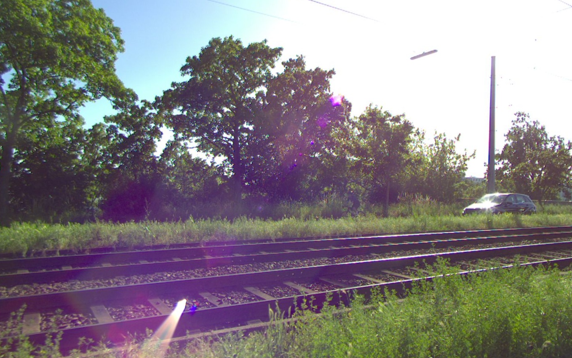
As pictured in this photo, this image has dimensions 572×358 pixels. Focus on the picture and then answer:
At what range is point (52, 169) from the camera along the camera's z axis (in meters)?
21.0

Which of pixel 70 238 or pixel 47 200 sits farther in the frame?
pixel 47 200

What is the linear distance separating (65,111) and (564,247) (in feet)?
65.7

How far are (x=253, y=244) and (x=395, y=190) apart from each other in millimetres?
25464

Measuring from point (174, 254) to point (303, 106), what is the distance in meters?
23.8

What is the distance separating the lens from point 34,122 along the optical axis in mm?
21620

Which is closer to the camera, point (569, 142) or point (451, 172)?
point (451, 172)

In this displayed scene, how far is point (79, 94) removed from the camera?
762 inches

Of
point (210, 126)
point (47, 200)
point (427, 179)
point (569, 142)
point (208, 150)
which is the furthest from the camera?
point (569, 142)

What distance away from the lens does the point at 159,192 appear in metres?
16.8

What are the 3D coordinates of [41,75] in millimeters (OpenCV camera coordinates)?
(-12787, -5185, 21462)

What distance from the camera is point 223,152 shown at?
2589 cm

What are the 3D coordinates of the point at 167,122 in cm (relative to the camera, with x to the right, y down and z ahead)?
(-800, -367, 2793)

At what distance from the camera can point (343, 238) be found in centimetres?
1108

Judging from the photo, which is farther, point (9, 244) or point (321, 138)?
point (321, 138)

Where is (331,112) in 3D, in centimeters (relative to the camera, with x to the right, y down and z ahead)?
(274, -383, 2518)

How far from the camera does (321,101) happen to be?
2536cm

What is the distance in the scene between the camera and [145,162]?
24.4 m

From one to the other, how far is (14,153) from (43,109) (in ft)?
9.52

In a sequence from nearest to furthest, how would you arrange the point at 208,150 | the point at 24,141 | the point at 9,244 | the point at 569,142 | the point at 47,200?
the point at 9,244, the point at 24,141, the point at 47,200, the point at 208,150, the point at 569,142

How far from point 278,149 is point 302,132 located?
7.72ft

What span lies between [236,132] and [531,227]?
1571cm

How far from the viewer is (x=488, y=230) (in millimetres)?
14636
